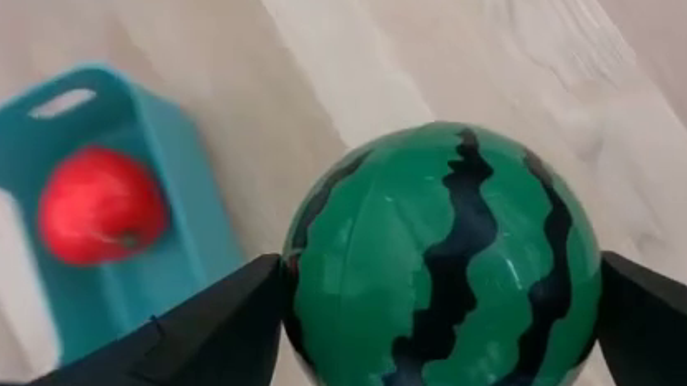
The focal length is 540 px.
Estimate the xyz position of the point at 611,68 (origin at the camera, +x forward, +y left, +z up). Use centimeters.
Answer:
(23.6, -12.4, 5.8)

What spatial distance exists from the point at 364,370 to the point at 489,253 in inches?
1.02

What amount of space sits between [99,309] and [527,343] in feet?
0.917

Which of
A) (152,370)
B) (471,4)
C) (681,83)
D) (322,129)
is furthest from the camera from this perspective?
(322,129)

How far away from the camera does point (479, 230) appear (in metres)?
0.077

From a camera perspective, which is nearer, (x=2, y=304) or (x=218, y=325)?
(x=218, y=325)

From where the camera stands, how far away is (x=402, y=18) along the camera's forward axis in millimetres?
265

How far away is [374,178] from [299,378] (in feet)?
0.725

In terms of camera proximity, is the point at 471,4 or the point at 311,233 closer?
the point at 311,233

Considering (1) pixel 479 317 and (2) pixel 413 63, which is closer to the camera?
(1) pixel 479 317

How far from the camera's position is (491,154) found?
0.278ft

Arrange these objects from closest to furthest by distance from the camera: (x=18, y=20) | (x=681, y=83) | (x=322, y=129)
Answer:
1. (x=681, y=83)
2. (x=322, y=129)
3. (x=18, y=20)

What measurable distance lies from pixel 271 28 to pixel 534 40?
0.135 metres

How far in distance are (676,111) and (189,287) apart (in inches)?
10.20

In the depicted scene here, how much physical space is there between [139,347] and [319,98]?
8.70 inches

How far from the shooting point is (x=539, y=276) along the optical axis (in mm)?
76

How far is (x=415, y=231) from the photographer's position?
0.079 m

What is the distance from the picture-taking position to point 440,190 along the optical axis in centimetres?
8.0

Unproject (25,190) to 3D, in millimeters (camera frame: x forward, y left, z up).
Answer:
(289, 165, 2)

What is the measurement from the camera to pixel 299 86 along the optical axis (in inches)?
11.07

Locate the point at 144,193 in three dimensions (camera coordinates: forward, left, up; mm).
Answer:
(268, 96, 0)

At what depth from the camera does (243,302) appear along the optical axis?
0.272 ft

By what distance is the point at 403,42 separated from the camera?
26.5 cm
